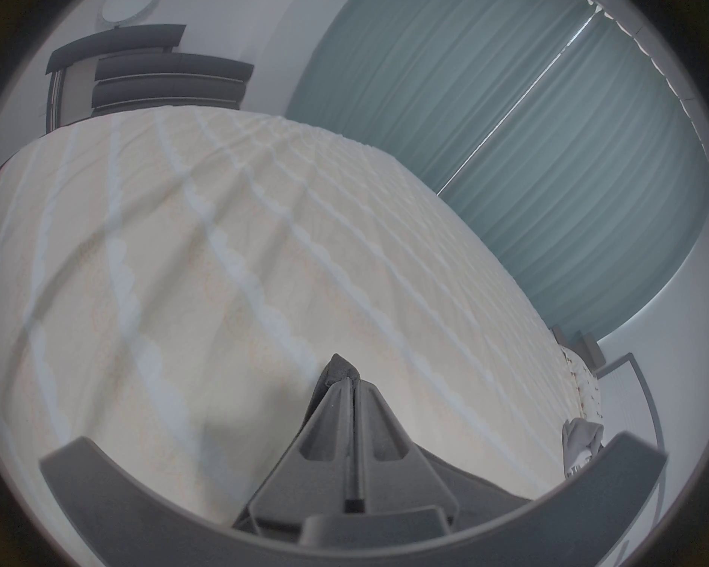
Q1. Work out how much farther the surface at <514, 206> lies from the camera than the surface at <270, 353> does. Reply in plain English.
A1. About 0.865 meters further away.

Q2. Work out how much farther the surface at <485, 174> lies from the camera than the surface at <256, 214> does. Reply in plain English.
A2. About 0.831 meters further away.

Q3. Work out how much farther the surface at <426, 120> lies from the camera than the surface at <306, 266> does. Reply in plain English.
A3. About 0.877 meters further away.

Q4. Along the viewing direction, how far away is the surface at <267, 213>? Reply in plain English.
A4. Depth: 0.173 meters.

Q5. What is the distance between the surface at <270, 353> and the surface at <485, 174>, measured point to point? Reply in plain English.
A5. About 1.452 meters, straight-line.

